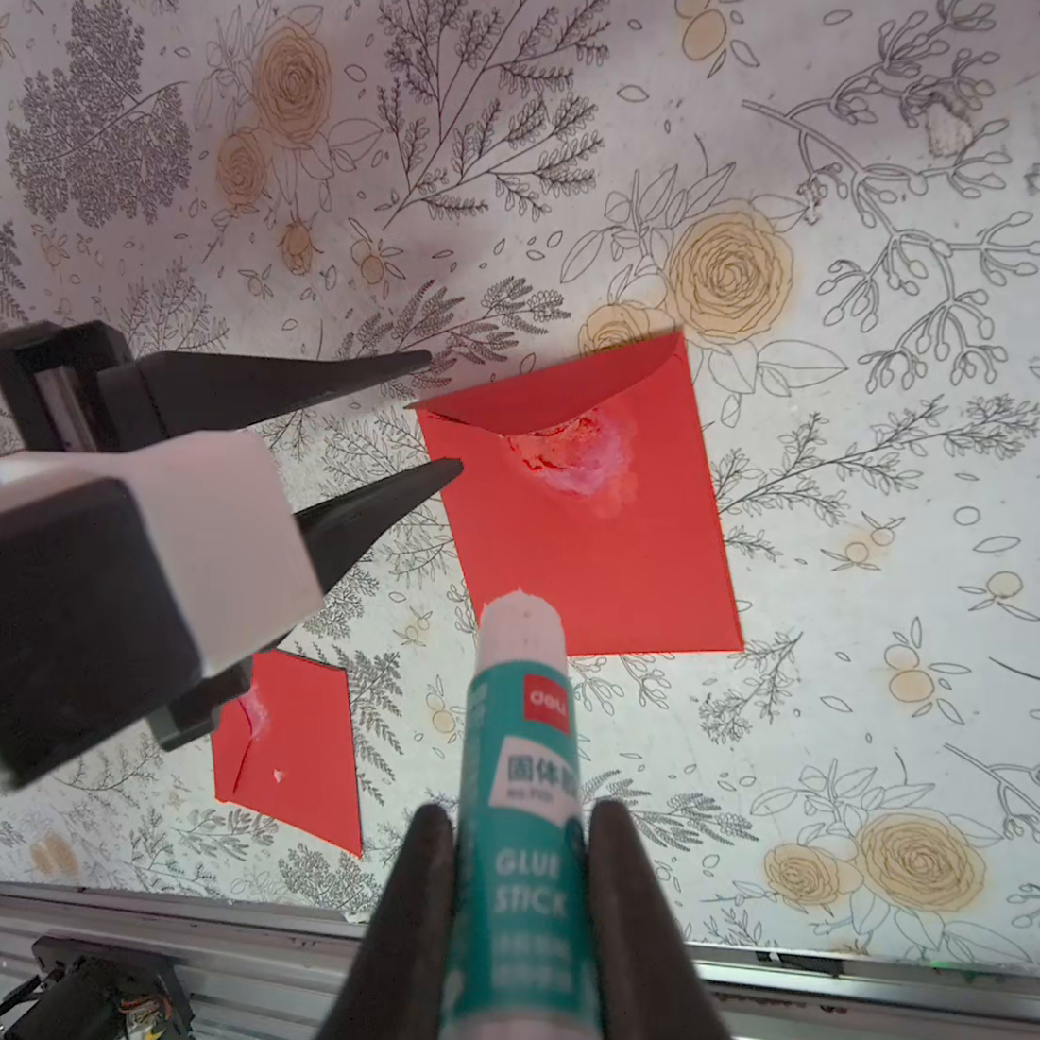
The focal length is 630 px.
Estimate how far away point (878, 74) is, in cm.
17.0
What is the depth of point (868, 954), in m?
0.237
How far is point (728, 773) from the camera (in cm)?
24.3
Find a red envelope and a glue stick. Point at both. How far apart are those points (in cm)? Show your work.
Red envelope: pixel (588, 538), depth ≈ 24.2 cm
Glue stick: pixel (519, 712), depth ≈ 8.8 cm
Offset in the image plane ≈ 2.9 cm
Depth offset = 24.2 − 8.8 = 15.4 cm
Total distance = √(offset in the image plane² + depth offset²) = √(2.9² + 15.4²) = 15.7 cm
